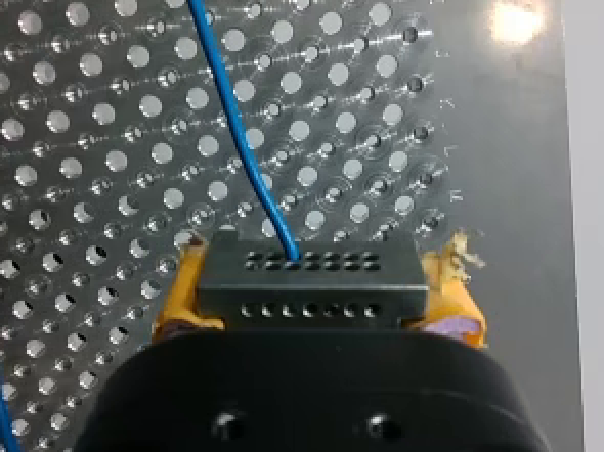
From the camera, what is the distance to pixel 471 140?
26.3 centimetres

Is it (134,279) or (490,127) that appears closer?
(490,127)

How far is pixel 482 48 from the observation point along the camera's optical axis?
25.3 centimetres

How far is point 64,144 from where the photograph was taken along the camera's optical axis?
26.6 centimetres

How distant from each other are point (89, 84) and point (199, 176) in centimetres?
5.9

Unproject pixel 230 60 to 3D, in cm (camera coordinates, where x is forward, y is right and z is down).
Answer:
(25.6, -3.0, -6.9)

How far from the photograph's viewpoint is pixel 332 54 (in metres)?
0.254

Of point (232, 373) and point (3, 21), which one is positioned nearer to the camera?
point (232, 373)

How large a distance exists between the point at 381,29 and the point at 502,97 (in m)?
0.058

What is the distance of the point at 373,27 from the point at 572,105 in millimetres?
94

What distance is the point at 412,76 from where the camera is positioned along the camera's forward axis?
25.6 centimetres

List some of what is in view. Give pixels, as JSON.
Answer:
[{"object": "blue cable", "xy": [230, 111]}, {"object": "connector", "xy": [308, 273]}]

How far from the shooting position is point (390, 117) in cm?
26.1

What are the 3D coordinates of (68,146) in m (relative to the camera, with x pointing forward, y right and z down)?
(0.266, -0.101, -0.034)

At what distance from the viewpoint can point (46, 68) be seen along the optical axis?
10.16 inches

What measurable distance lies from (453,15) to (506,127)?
52mm

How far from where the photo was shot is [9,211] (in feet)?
0.902
